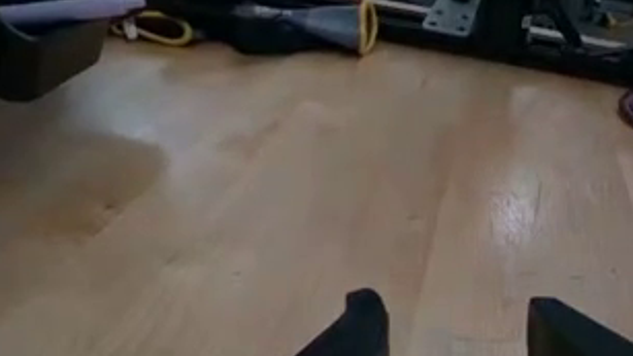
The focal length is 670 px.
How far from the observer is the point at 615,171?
483 mm

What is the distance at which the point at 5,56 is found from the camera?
0.35 metres

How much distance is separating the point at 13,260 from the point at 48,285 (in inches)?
1.11

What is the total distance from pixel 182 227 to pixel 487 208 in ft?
0.62

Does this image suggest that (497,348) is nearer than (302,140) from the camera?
Yes

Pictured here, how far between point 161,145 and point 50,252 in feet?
0.43

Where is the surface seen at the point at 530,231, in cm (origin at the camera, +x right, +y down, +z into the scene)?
(13.3, 3.3, 39.9)

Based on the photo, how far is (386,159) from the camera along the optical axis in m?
0.47

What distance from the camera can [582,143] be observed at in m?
0.53

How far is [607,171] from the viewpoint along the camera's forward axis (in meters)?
0.48

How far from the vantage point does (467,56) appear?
0.70m

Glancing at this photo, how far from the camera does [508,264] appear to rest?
368 millimetres

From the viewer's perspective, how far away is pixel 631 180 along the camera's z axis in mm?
475

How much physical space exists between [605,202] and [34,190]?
361 millimetres

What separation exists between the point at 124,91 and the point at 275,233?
0.23m

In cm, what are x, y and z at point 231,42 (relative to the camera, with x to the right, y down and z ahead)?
(-7.5, -12.5, 63.5)

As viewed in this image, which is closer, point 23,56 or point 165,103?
point 23,56

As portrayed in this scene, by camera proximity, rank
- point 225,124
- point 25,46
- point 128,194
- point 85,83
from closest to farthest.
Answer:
1. point 25,46
2. point 128,194
3. point 225,124
4. point 85,83

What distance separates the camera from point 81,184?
16.21 inches

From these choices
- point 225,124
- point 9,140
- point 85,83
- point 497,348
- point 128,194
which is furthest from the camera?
point 85,83

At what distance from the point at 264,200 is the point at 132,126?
0.432ft

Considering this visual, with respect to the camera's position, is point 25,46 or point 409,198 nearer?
point 25,46

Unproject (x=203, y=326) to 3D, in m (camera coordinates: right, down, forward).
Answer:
(-0.051, 0.068, 0.309)
